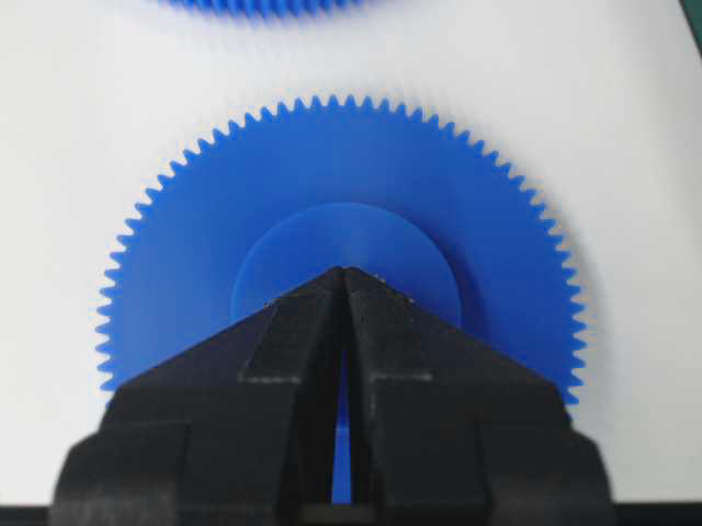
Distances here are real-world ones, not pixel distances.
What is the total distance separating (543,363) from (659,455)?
4.8 cm

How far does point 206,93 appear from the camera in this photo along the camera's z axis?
213mm

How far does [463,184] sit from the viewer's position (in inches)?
6.94

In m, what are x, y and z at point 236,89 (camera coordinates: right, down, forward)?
(-0.033, -0.055, 0.213)

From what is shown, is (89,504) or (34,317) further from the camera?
(34,317)

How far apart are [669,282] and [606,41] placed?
0.073 m

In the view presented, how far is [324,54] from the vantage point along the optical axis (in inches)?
8.39

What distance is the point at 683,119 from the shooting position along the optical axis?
0.207 m

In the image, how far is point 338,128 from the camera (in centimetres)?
17.8

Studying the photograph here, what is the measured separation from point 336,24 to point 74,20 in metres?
0.080

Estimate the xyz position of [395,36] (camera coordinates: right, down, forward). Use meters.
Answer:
(0.015, -0.071, 0.213)

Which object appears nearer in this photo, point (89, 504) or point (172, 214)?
point (89, 504)

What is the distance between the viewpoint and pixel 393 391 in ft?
0.259

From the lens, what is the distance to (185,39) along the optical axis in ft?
0.709

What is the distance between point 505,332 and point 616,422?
0.047m

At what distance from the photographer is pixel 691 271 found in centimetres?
20.0

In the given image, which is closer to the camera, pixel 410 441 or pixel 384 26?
pixel 410 441

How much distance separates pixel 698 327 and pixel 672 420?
0.027 metres

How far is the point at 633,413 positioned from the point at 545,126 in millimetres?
85

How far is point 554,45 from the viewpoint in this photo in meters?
0.211

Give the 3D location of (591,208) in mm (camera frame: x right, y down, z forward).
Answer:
(70, -18, 203)
